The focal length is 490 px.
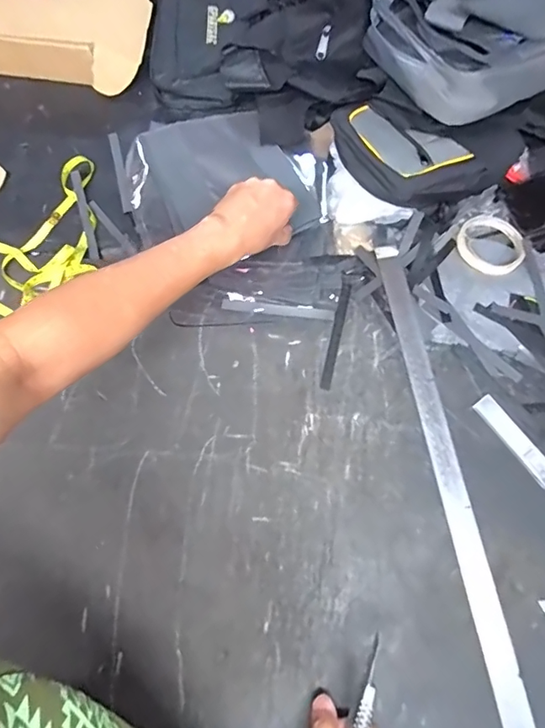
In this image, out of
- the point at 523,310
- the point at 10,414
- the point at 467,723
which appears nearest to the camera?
the point at 10,414

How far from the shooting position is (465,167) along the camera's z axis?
60.5cm

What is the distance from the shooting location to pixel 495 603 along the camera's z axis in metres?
0.55

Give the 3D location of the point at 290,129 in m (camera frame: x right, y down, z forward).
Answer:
(0.026, -0.341, 0.673)

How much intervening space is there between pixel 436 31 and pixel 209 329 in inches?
19.52

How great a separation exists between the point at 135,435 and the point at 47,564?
156mm

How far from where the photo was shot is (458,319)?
0.62 meters

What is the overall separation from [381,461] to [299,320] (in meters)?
0.19

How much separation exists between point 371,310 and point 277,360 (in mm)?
137

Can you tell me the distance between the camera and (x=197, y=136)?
2.113 ft

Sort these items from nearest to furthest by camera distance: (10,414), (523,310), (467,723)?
(10,414)
(467,723)
(523,310)

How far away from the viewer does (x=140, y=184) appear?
63.5 centimetres

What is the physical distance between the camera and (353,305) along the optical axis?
0.62 metres

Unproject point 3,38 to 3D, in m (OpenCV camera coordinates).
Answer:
(-0.394, -0.477, 0.648)

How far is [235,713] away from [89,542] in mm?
217

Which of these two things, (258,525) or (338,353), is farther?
(338,353)

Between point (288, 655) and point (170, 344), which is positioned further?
point (170, 344)

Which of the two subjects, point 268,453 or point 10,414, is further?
point 268,453

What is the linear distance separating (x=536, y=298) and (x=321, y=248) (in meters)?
0.28

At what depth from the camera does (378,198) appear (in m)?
0.61

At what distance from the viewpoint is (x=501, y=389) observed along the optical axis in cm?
60.8

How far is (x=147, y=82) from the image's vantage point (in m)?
0.69

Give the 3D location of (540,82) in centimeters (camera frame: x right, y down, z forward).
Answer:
(33.5, -35.4, 58.6)
